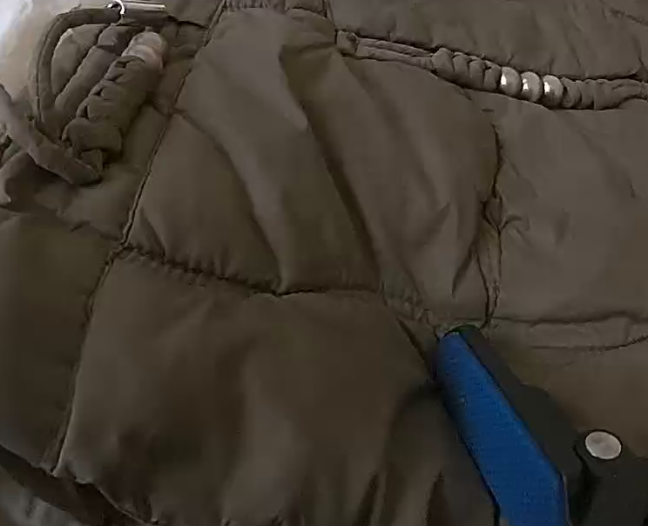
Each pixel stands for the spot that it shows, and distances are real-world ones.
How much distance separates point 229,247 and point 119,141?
37mm

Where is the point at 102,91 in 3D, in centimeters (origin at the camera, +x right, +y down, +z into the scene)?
(-5.2, -4.0, 11.5)

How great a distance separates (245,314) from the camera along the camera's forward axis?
0.319 ft

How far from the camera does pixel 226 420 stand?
0.281 ft

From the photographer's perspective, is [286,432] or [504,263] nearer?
[286,432]

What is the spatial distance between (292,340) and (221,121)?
0.053 meters

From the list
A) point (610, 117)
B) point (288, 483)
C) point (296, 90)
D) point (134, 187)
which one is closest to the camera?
point (288, 483)

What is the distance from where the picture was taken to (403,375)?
10.1 centimetres

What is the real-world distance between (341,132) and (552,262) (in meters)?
0.062

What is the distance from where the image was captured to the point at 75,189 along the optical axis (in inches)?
4.03

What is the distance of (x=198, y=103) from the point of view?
0.119m

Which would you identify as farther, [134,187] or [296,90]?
[296,90]

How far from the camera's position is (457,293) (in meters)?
0.114

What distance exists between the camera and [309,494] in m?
0.082

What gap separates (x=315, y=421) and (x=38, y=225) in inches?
2.48

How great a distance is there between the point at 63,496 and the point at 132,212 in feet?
0.187

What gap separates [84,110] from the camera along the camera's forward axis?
4.35 inches

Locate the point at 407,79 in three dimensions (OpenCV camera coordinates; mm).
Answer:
(25, -51, 147)

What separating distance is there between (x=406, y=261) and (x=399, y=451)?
0.041 meters

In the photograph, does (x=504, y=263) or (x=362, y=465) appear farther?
(x=504, y=263)

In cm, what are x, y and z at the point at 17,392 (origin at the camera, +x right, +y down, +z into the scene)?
(-4.6, 2.2, 7.2)

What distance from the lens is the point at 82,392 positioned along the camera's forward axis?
78mm

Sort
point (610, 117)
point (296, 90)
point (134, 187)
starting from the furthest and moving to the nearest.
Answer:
point (610, 117)
point (296, 90)
point (134, 187)
